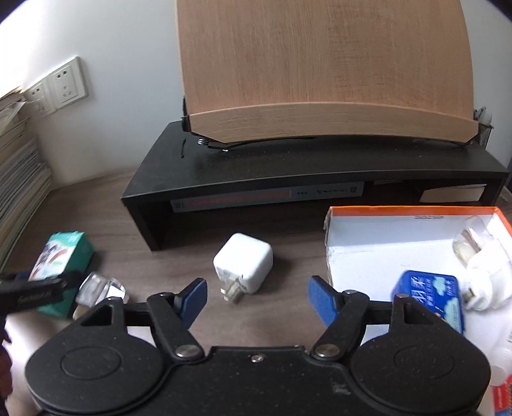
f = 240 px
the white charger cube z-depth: 19.4 cm
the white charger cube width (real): 4.5 cm
